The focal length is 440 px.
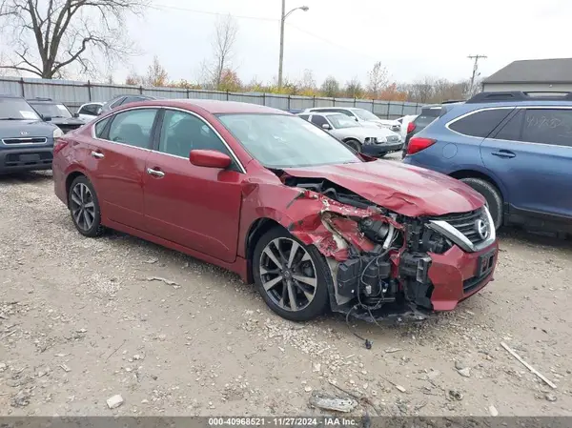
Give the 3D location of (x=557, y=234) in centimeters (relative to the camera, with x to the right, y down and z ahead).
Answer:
(308, 24, 502)

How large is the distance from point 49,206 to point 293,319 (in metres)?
4.84

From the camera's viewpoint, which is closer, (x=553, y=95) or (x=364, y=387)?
(x=364, y=387)

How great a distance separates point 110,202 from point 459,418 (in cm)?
374

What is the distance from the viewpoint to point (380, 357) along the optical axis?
114 inches

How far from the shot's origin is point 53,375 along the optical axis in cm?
263

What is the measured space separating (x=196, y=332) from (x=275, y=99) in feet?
85.8

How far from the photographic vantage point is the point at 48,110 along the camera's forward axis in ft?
41.2

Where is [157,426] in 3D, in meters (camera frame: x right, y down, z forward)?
(-0.66, 1.09, 2.26)

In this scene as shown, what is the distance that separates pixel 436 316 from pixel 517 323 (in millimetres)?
637

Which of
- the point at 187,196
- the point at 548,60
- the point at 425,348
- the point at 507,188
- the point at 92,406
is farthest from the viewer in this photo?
the point at 548,60

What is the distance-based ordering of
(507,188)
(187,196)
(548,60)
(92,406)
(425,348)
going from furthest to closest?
1. (548,60)
2. (507,188)
3. (187,196)
4. (425,348)
5. (92,406)

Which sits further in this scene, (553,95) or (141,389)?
(553,95)

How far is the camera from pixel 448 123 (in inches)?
223

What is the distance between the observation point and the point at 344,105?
31.3 m

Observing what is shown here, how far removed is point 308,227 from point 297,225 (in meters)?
0.07

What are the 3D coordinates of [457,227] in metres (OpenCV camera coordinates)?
(1.19, 0.09, 3.06)

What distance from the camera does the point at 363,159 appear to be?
429 cm

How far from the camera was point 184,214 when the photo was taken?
3812 mm

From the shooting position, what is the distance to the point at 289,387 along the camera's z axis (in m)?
2.59

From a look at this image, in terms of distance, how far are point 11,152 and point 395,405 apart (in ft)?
26.0

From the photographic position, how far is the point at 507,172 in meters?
5.05

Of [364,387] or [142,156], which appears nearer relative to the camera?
[364,387]
